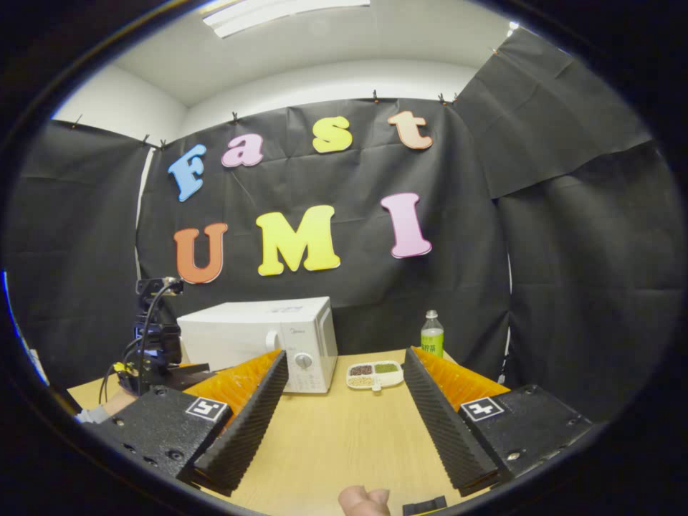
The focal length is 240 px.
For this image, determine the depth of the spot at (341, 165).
around 0.956 meters
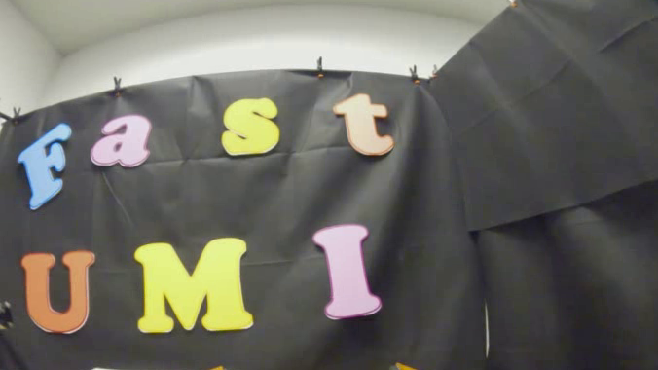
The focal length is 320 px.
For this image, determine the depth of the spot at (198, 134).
around 1.005 meters
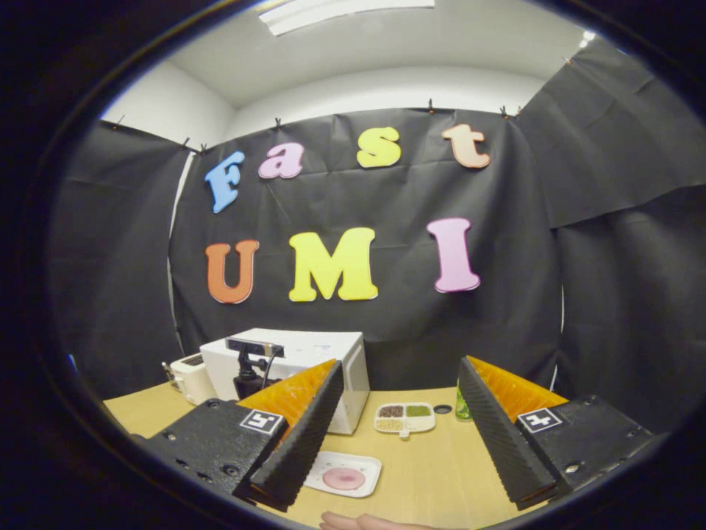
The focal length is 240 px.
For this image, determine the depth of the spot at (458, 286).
around 0.772 meters
